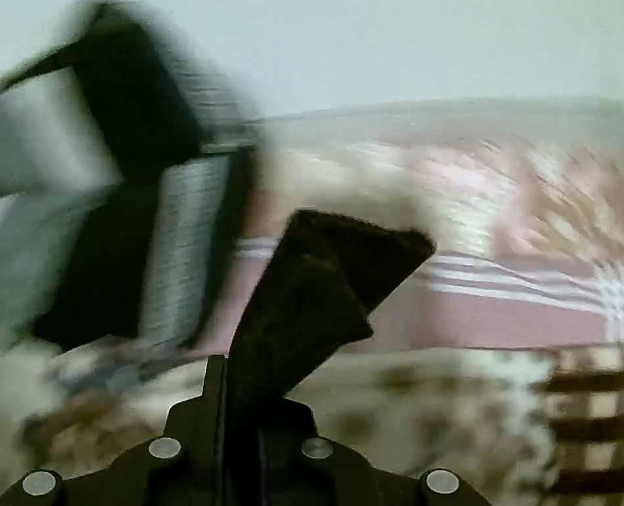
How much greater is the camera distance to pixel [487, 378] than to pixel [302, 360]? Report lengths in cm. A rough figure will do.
It's 4 cm deeper.
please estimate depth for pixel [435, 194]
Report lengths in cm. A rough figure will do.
16 cm, roughly.
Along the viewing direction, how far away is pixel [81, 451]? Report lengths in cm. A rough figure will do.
13 cm from the camera.
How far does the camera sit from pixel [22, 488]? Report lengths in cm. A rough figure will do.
About 5 cm from the camera.
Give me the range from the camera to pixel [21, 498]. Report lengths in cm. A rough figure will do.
Close to 5 cm.
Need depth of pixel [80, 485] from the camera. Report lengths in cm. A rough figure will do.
Maybe 6 cm.
